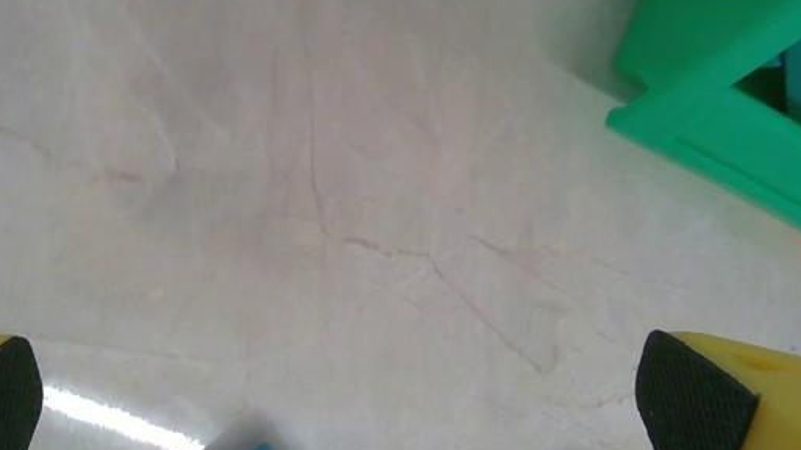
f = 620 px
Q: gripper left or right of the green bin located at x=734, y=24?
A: left
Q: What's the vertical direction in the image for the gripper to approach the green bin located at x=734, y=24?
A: up
